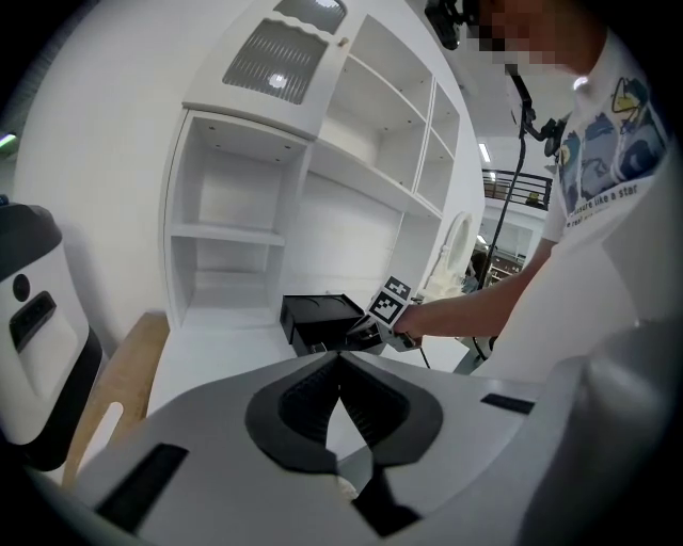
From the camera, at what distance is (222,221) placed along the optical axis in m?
0.459

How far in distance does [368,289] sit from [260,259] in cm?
61.2

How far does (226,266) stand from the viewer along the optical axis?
1.681 feet

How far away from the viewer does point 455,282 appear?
155.2 centimetres

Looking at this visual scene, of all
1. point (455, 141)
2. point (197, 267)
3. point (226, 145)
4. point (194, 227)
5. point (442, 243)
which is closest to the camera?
point (194, 227)

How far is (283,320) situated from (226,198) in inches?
17.16

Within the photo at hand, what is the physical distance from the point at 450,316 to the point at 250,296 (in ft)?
1.920

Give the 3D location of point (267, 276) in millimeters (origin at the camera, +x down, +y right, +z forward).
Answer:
(9, -252, 543)

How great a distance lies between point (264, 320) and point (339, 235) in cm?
47.4

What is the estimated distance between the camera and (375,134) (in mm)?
601

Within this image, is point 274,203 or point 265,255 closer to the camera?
point 274,203

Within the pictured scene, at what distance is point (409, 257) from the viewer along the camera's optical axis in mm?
854

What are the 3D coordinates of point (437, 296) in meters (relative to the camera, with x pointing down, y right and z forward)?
(0.195, 0.842, 1.247)

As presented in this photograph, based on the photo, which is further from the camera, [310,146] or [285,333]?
[285,333]

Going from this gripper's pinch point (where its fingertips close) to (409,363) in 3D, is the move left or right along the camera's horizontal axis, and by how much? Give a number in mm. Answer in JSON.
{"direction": "right", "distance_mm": 209}

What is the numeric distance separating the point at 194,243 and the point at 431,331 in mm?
683

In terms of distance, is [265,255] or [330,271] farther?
[330,271]

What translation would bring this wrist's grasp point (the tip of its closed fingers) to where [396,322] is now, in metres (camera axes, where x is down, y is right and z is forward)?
(0.044, 0.108, 0.195)

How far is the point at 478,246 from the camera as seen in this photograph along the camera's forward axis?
3.874m

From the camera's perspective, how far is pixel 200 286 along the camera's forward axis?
472 millimetres

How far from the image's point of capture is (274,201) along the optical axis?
519 millimetres

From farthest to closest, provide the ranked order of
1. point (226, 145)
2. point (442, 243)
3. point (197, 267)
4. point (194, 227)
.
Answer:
point (442, 243)
point (197, 267)
point (226, 145)
point (194, 227)

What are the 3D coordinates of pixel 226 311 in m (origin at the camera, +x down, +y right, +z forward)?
(0.114, -0.336, 0.423)

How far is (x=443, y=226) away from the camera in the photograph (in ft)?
3.938

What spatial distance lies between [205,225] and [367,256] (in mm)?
716

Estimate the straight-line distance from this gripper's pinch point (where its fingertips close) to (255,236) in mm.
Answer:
331

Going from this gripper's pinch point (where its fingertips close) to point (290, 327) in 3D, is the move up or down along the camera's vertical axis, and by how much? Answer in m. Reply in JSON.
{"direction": "down", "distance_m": 0.085}
